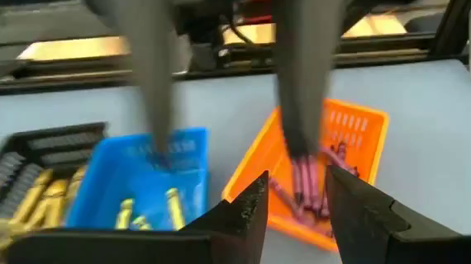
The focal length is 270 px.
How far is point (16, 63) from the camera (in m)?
0.460
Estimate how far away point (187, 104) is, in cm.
37.9
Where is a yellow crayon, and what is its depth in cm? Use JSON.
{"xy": [173, 200], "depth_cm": 27.9}
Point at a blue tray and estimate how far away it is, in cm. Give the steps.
Pixel: (124, 176)
Edge pixels: (136, 135), (136, 216)
Size in the image = 216 - 135 = 81 px
Physical size ≈ 8.5 cm
Distance = focal length · physical size / size in the image = 270 · 8.5 / 81 = 28.3 cm
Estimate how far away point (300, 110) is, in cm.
6.5
